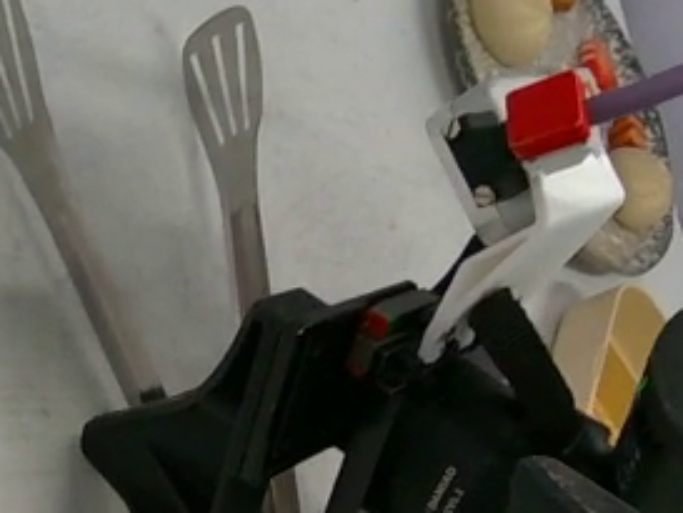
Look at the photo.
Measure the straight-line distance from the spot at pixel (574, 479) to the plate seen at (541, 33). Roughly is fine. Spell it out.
fifty-five centimetres
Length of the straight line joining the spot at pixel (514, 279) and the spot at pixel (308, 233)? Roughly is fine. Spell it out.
twenty centimetres
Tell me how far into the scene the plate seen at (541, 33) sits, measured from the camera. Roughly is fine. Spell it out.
sixty-four centimetres
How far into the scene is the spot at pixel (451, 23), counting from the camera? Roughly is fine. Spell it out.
sixty centimetres
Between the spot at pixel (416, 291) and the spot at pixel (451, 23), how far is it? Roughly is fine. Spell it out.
thirty-five centimetres
